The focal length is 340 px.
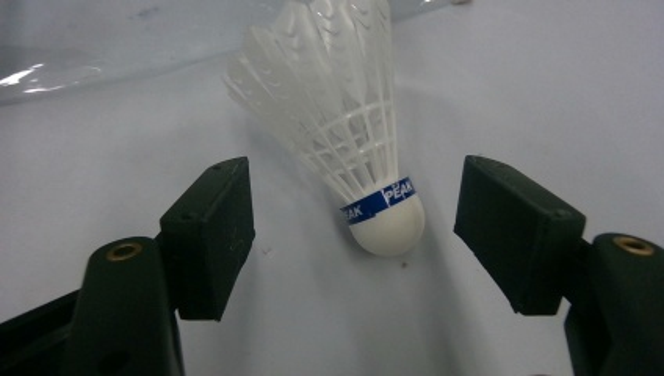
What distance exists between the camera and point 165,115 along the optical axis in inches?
5.94

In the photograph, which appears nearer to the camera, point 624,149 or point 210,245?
point 210,245

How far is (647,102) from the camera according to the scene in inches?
5.77

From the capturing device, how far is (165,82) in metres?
0.157

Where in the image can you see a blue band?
[378, 202]

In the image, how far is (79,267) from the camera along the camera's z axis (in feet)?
0.417

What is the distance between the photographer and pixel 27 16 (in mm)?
175

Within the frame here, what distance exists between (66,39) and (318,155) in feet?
0.507

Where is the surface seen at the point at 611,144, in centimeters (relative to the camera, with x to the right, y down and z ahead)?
(11.6, -1.8, 14.0)

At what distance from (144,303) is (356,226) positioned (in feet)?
0.227

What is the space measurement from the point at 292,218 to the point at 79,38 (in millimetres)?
145

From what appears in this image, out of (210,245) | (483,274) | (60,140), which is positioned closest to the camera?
(210,245)

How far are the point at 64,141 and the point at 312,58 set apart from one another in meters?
0.122

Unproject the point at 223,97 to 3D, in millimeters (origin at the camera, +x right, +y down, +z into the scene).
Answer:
(-49, -40, 153)

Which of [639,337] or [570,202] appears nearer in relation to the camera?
[639,337]

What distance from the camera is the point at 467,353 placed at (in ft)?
0.373

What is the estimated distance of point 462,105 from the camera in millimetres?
149

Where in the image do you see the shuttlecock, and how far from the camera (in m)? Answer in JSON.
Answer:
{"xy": [356, 149], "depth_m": 0.104}

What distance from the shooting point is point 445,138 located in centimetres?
14.3
